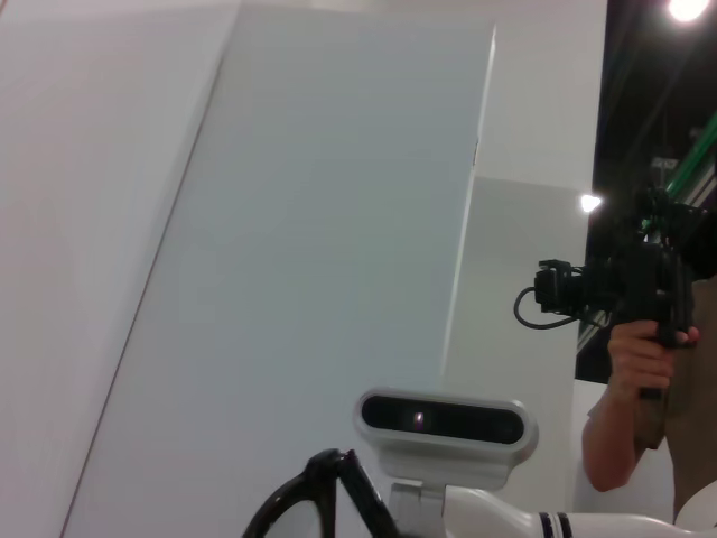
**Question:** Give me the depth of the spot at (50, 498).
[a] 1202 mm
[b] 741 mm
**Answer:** [b]

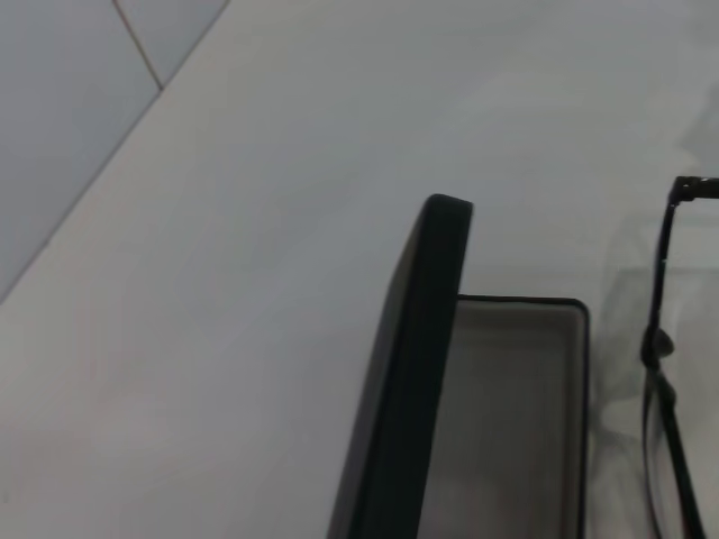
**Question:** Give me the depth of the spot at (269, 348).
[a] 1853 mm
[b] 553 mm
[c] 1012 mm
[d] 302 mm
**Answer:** [d]

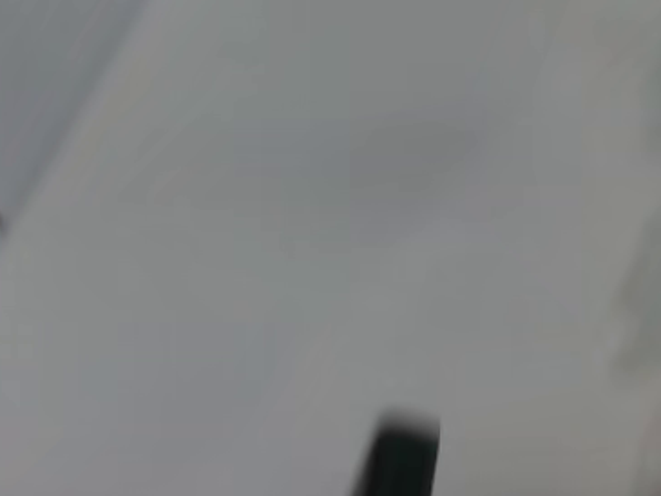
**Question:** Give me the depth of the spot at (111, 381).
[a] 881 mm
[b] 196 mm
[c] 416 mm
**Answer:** [c]

